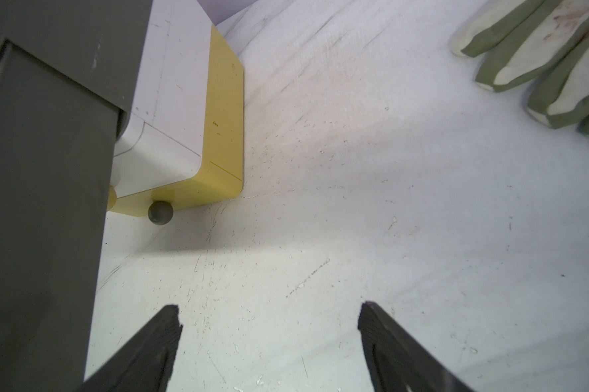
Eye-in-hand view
To point directly at the green-fingered glove at (500,72), which way does the arm need to shift in the wrist camera view, upward or downward?
=> Move up in the image.
Say whether the green-fingered glove at (500,72) is left of the gripper.
=> no
Robot, how far forward along the approach axis is the green-fingered glove at (500,72) from your fingertips?
=> About 5.4 in, forward only.
